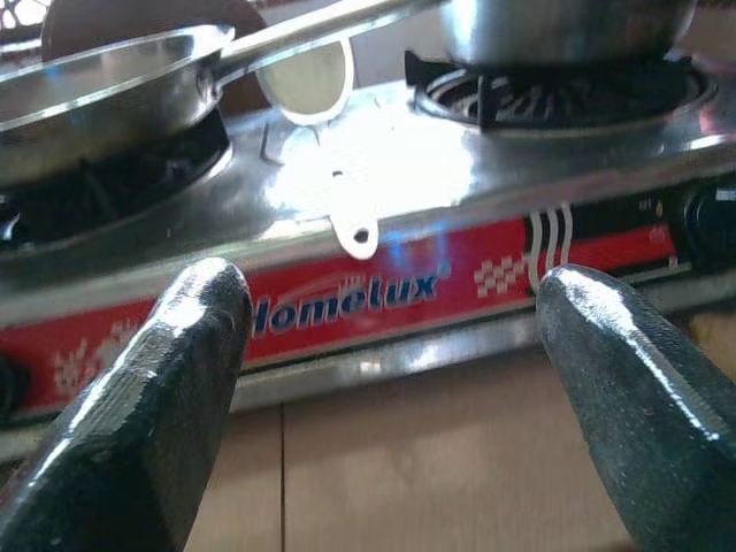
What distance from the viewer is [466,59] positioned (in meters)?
0.35

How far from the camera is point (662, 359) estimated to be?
6.5 centimetres

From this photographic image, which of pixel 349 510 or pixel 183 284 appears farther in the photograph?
pixel 349 510

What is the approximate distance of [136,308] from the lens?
231 mm

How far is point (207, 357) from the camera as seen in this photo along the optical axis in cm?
7.3

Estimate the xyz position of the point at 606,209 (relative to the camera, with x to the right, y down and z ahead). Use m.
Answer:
(0.122, -0.034, 0.242)

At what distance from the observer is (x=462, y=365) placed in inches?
10.30

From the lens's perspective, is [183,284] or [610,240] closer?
[183,284]

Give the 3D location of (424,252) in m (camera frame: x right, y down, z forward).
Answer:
(0.027, -0.011, 0.238)

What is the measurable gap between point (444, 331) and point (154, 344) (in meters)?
0.20

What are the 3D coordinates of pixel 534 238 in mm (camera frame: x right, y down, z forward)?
(83, -19, 241)

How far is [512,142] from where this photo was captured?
28.4cm

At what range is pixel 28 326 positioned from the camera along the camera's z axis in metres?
0.23

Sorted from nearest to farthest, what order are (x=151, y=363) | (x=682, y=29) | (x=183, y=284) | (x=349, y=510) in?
(x=151, y=363), (x=183, y=284), (x=349, y=510), (x=682, y=29)

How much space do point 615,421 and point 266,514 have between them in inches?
7.56

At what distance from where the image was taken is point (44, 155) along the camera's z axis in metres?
0.25

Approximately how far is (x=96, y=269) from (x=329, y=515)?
0.17m

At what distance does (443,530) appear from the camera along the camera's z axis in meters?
0.20

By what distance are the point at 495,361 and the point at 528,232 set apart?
0.07 metres

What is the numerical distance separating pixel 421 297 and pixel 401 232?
0.117 ft

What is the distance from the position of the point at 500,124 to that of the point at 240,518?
27.2 cm

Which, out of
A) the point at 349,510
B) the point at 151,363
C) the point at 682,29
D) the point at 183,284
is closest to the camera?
the point at 151,363
